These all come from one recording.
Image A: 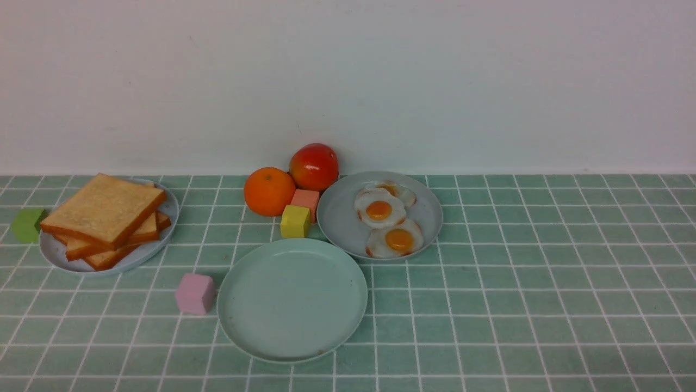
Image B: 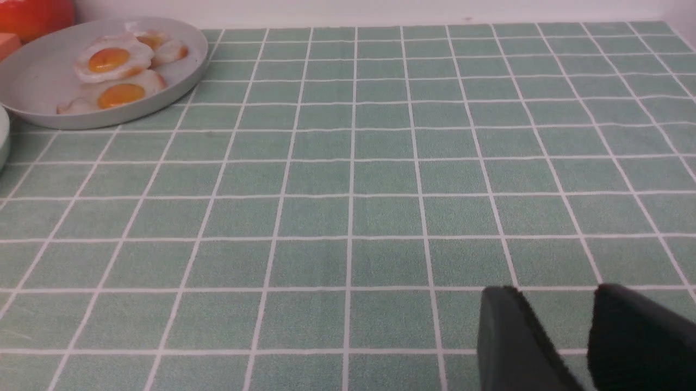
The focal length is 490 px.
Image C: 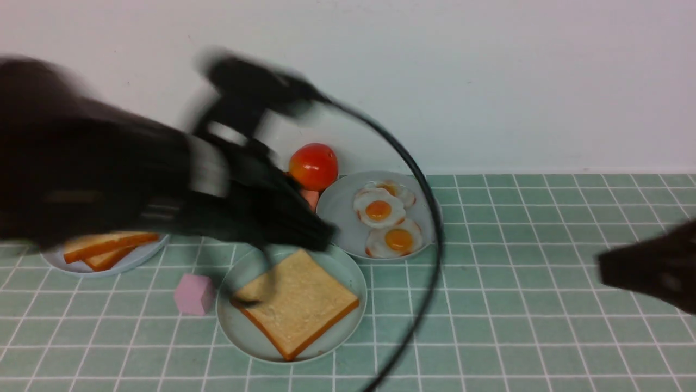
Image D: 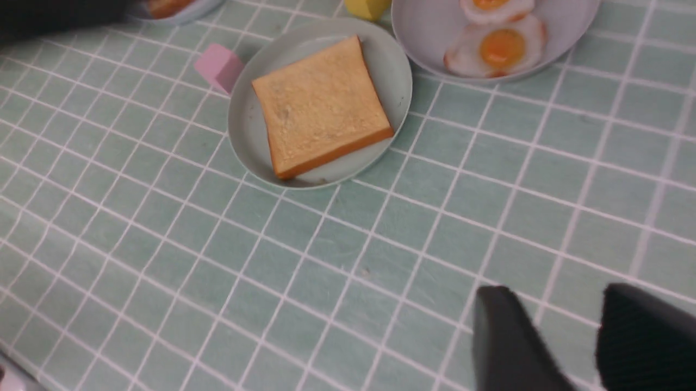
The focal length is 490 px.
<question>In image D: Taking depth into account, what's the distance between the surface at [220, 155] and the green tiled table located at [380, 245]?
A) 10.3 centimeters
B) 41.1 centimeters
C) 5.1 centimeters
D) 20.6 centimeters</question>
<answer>D) 20.6 centimeters</answer>
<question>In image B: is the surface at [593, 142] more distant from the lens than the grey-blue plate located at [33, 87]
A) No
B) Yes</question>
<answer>A) No</answer>
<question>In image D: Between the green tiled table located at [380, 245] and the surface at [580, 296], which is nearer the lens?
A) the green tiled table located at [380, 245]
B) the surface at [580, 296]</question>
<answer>B) the surface at [580, 296]</answer>
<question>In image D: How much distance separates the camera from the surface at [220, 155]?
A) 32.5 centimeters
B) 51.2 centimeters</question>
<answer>B) 51.2 centimeters</answer>
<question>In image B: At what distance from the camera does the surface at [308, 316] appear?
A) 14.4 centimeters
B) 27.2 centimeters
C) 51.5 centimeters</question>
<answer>B) 27.2 centimeters</answer>
